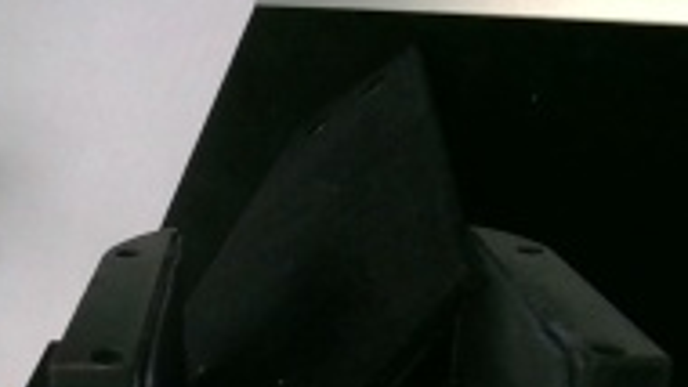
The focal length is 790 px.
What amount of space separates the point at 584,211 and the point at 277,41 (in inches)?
4.20

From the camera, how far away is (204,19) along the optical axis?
0.254m

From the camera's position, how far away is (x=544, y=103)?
0.567 feet

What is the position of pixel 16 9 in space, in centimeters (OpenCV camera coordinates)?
(-14.4, -8.1, 33.4)

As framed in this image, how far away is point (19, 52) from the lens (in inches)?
12.62

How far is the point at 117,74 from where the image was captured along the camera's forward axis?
0.272m

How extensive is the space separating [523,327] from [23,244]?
0.759ft

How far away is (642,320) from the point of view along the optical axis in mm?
146

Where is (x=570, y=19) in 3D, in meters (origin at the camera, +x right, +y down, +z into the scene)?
(0.048, -0.037, 0.177)

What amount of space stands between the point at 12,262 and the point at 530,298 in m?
0.233

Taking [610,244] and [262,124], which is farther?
[262,124]

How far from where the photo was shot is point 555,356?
0.251 ft

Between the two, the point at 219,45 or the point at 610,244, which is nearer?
the point at 610,244

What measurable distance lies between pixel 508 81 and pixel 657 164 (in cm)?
3.8

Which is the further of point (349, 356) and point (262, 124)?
point (262, 124)

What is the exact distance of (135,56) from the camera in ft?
0.885

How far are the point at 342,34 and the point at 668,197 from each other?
9.7 cm

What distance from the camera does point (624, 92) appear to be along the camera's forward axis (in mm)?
164

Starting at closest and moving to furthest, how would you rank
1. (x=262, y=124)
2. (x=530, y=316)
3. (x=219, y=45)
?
1. (x=530, y=316)
2. (x=262, y=124)
3. (x=219, y=45)

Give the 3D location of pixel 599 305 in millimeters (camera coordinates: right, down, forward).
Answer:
(26, 12, 84)

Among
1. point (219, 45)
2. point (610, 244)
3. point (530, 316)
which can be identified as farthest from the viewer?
point (219, 45)

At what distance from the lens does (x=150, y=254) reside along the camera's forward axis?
3.71 inches

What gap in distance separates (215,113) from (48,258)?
8.3cm
